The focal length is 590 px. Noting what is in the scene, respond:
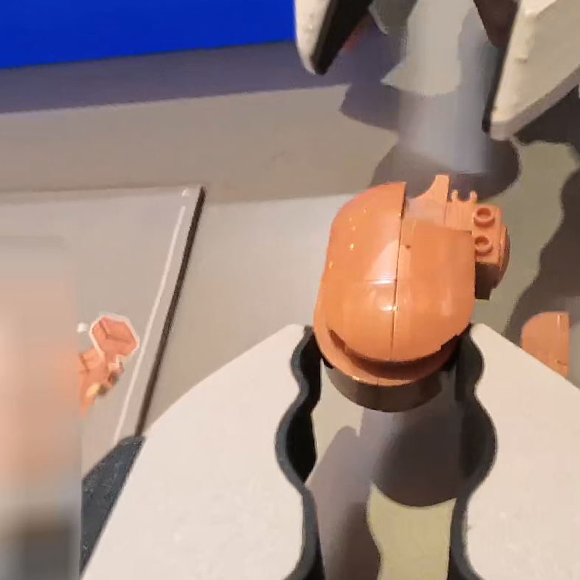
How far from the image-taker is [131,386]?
0.197 meters

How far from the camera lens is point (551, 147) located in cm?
21.2

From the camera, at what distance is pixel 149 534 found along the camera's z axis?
2.99 inches

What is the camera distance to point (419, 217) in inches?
5.38

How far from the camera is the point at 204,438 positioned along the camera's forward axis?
0.305ft
